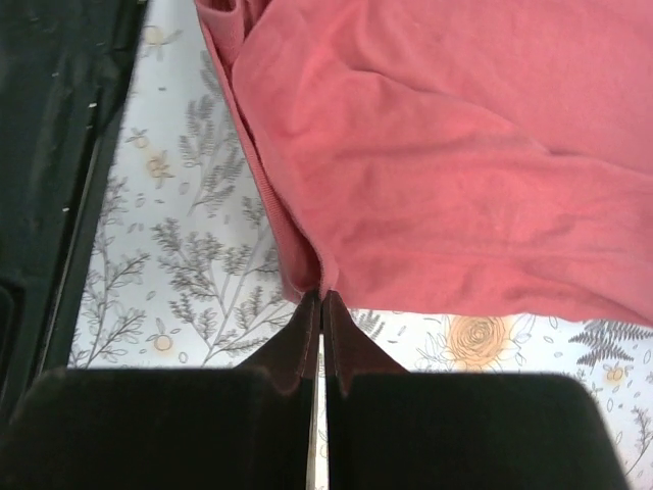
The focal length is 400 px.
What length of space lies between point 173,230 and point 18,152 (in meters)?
0.081

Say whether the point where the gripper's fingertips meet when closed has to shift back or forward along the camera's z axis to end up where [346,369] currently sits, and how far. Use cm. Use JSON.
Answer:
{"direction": "back", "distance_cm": 7.1}

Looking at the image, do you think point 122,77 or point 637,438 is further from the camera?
point 637,438

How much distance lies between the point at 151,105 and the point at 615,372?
0.354 metres

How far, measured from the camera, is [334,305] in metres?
0.126

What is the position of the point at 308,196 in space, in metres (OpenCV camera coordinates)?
(-0.010, -0.028, 0.213)

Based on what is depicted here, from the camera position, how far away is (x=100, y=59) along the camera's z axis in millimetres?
194

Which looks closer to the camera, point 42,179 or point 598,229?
point 42,179

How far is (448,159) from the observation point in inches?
8.69

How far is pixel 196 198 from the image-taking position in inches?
8.38

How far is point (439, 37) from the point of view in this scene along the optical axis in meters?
0.217

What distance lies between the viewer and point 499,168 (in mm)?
229

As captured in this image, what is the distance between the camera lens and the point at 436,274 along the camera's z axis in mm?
238

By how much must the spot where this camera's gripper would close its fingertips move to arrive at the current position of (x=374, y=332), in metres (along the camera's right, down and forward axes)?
(0.031, 0.032, 0.098)

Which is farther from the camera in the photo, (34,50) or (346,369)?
(34,50)

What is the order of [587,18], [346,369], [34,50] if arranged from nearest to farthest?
[346,369], [34,50], [587,18]

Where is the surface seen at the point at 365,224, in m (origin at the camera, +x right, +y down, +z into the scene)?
(0.021, -0.014, 0.222)

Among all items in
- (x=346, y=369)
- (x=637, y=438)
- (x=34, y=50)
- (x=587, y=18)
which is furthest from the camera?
(x=637, y=438)

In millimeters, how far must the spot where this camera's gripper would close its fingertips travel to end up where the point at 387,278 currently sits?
91

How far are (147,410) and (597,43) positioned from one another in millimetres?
302

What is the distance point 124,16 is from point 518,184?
227 mm

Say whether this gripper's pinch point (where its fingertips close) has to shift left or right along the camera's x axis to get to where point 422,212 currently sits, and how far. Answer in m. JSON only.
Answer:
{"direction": "right", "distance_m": 0.055}

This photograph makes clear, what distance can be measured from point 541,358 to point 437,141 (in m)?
0.171

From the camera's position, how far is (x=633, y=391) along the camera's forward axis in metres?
0.298

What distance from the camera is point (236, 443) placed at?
3.1 cm

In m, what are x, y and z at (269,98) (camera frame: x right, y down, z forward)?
(-0.028, -0.073, 0.194)

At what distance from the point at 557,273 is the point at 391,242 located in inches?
4.39
